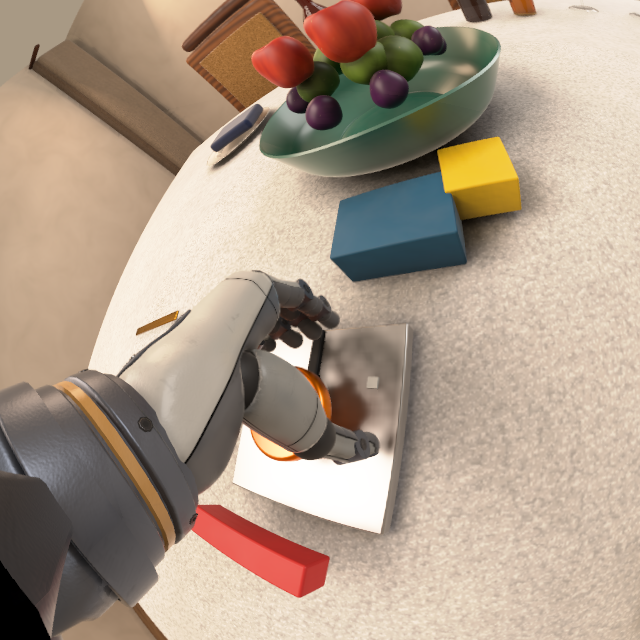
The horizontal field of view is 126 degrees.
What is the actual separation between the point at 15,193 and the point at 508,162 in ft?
9.084

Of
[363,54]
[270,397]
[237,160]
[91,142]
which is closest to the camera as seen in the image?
[270,397]

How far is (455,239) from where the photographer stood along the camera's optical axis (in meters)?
0.184

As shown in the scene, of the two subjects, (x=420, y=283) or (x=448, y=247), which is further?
(x=420, y=283)

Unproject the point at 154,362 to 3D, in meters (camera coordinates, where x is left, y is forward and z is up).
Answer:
(0.047, 0.074, -0.012)

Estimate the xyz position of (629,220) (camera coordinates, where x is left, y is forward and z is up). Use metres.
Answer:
(-0.246, 0.127, 0.079)

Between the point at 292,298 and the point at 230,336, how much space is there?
0.244 feet

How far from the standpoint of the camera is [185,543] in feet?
0.820

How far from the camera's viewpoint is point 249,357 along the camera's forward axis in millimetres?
100

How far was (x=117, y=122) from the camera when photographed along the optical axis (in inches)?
69.96

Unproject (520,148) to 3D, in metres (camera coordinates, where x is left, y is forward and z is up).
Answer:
(-0.203, 0.211, 0.174)

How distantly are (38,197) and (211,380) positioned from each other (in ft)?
8.760

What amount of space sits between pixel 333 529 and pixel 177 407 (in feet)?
0.593

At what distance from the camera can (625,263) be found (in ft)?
0.411

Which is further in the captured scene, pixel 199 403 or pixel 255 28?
pixel 255 28

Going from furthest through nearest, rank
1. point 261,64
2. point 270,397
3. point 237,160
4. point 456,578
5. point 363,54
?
1. point 237,160
2. point 261,64
3. point 363,54
4. point 456,578
5. point 270,397

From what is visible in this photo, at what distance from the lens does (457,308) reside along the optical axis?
0.199 m

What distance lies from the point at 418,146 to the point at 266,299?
8.36 inches

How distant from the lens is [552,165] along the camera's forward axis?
0.184m

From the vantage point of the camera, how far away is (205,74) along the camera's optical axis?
103.0 cm

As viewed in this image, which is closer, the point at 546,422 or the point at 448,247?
the point at 546,422

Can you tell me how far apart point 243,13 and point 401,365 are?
1.508m

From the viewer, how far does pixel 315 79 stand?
24.9 cm
